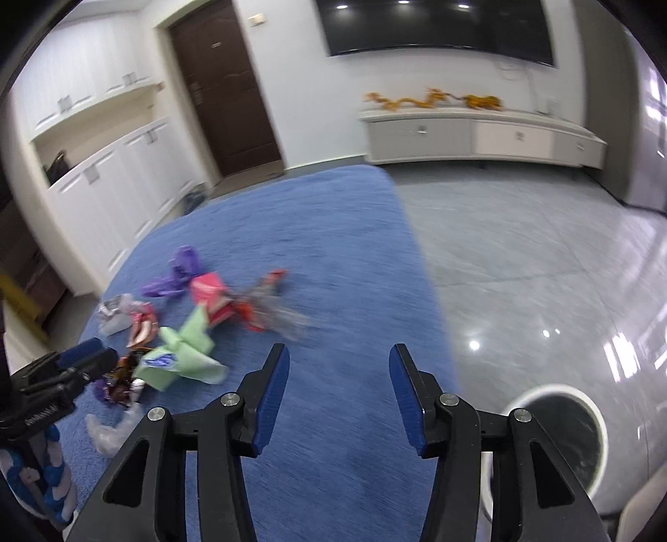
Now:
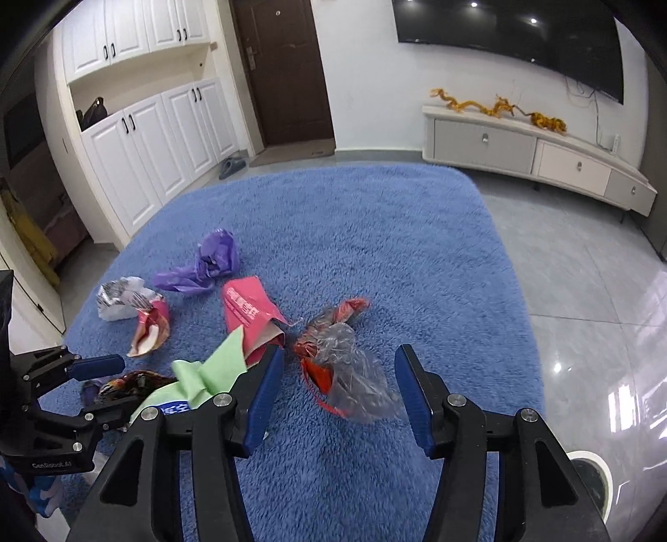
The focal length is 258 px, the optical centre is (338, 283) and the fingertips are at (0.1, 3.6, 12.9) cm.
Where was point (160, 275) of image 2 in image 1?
[146, 287]
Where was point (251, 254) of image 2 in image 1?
[211, 262]
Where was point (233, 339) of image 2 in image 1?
[200, 312]
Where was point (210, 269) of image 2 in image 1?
[182, 277]
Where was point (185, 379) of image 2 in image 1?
[169, 337]
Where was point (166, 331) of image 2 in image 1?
[155, 327]
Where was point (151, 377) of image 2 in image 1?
[144, 350]
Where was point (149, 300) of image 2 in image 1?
[140, 307]
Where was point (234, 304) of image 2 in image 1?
[199, 291]
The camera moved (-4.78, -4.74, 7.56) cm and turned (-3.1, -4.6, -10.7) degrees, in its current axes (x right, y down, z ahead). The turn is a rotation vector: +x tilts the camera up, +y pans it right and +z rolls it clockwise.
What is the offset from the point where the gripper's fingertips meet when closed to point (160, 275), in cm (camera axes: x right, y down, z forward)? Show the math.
In image 1: (146, 287)
Lens distortion: too large to triangulate
Estimated depth ≈ 20.6 cm
Right of the camera ≈ -17.2 cm
Down from the camera ≈ -0.8 cm
Offset = (right, down, depth) - fingertips = (-17.2, -0.8, 20.6) - (0.1, 3.6, 12.9) = (-17.3, -4.4, 7.7) cm
Would the fingertips close on that exact spot? no
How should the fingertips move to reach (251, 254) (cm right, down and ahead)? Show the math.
In image 1: (211, 262)
Lens distortion: too large to triangulate
Estimated depth ≈ 26.4 cm
Right of the camera ≈ -9.3 cm
Down from the camera ≈ -3.1 cm
Offset = (right, down, depth) - fingertips = (-9.3, -3.1, 26.4) - (0.1, 3.6, 12.9) = (-9.4, -6.7, 13.5) cm
Would the fingertips close on that exact spot? no
